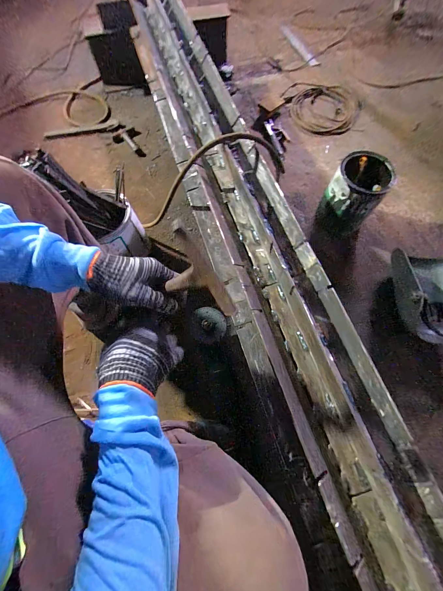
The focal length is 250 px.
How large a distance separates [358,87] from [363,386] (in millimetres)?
1377

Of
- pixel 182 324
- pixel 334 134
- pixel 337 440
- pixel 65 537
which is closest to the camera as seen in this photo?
pixel 65 537

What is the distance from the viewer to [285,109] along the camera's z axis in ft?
3.631

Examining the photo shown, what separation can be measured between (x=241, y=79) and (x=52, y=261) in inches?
53.76

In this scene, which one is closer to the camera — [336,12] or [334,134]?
[334,134]

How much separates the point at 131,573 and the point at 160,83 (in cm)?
106.2

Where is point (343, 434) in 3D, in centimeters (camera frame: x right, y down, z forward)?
(20.3, 23.2, 41.5)

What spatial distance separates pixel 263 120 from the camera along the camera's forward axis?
1.102 metres

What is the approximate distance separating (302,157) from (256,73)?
0.559 m

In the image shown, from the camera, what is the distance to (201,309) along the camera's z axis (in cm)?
69.7

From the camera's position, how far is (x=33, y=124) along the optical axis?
1105mm

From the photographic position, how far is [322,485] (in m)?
0.366

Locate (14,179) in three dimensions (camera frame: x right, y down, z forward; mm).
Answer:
(-293, -164, 353)

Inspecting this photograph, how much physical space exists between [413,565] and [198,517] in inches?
12.12

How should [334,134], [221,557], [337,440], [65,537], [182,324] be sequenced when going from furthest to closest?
[334,134], [182,324], [337,440], [65,537], [221,557]

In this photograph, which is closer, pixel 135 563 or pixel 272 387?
pixel 135 563

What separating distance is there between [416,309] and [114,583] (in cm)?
88.9

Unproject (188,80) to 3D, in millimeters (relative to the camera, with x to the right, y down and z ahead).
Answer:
(-99, -639, 740)

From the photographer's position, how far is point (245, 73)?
1188mm

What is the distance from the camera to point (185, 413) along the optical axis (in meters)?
0.649

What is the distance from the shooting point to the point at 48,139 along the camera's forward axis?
1.063 m

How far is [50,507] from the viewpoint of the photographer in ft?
0.902
